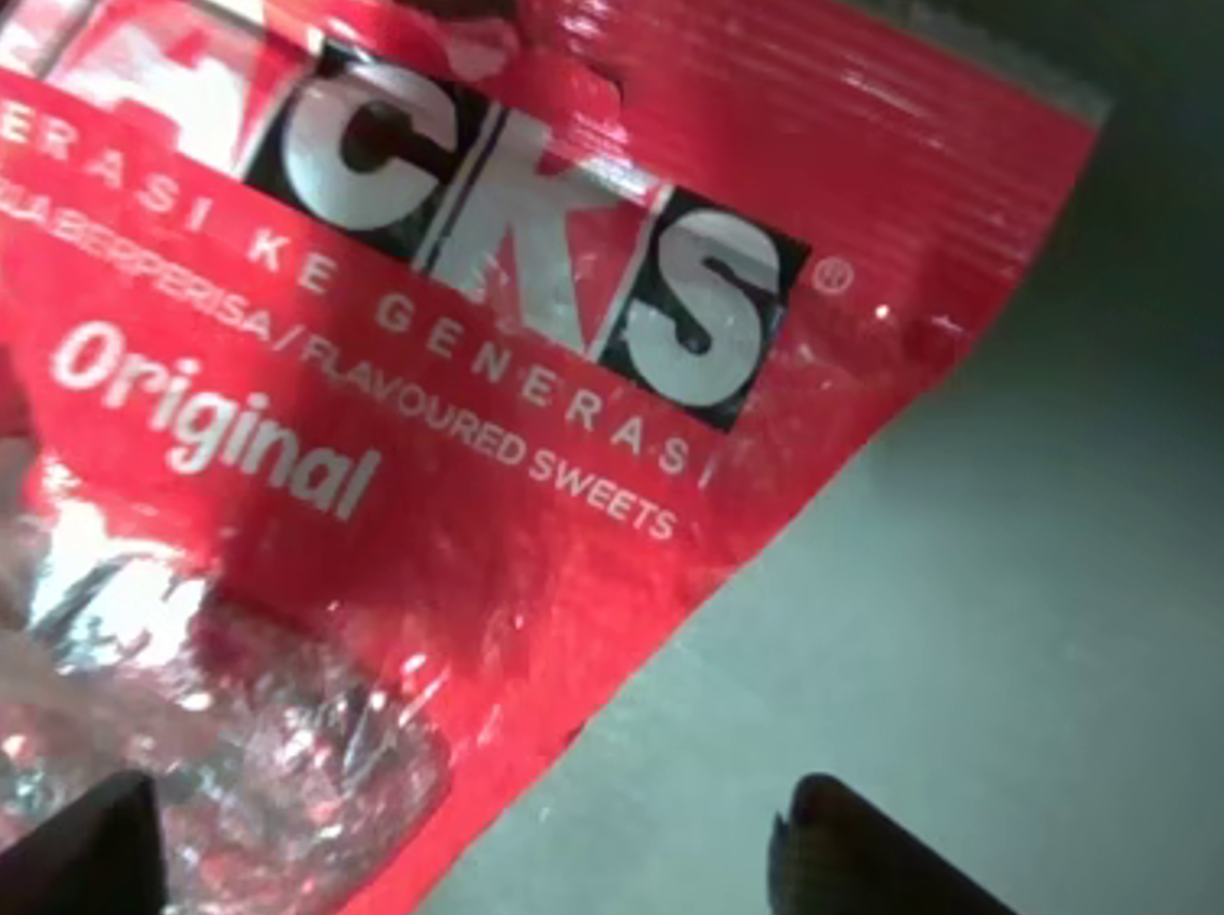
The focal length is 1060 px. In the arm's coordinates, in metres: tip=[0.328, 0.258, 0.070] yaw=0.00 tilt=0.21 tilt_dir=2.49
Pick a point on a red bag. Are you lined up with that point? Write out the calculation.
Red bag: at (511, 219)
Going straight down, the gripper lands at: (480, 717)
Error right in the image ≈ 0.001 m
Error up in the image ≈ 0.052 m
Image right, in the arm's axes = (cos(yaw), sin(yaw)) = (cos(0.00), sin(0.00)) = (1.000, 0.000)
Image up, in the arm's axes = (-sin(yaw), cos(yaw)) = (0.000, 1.000)
Move = error right × image right + error up × image up = 0.001 × (1.000, 0.000) + 0.052 × (0.000, 1.000) = (0.001, 0.052) m
Target = tip + move = (0.328, 0.258) + (0.001, 0.052) = (0.329, 0.310) m
Length of the move = √(0.001² + 0.052²) = 0.052 m
Lined up (within 0.02 m)? 0.052 ≥ 0.02, so no
